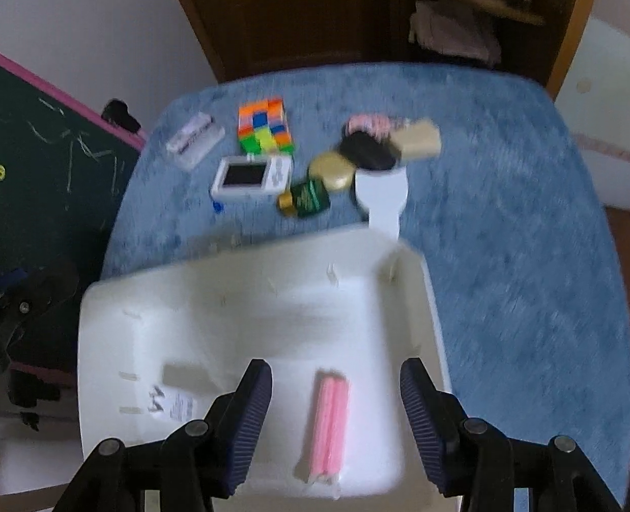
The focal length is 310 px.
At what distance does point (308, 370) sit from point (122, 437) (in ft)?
0.709

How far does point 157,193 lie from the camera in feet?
1.309

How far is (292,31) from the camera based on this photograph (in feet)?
3.688

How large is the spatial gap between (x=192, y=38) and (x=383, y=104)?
124.2 centimetres

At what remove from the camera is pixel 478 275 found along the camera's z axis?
273 millimetres

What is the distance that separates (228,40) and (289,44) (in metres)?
0.285

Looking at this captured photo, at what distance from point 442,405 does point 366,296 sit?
0.679 feet

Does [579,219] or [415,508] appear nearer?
[415,508]

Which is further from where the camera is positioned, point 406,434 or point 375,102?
point 375,102

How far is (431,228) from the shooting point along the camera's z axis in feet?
0.989

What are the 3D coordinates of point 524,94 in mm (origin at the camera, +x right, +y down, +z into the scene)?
(315, -261, 360)

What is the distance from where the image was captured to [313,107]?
406 millimetres

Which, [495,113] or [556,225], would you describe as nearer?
[556,225]

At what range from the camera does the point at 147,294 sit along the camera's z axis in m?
0.279

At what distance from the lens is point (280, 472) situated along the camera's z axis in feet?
0.766

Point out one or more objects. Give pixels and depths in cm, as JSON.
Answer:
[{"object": "white plug adapter", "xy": [173, 403], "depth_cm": 22.3}, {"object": "pink comb-like bar", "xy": [331, 417], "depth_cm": 23.1}, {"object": "colour cube", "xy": [264, 124], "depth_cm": 33.2}, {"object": "white tray", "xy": [241, 276], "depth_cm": 26.6}]

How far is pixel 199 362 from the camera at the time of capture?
0.290 metres

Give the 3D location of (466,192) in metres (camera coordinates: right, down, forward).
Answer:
(0.163, -0.073, 0.311)
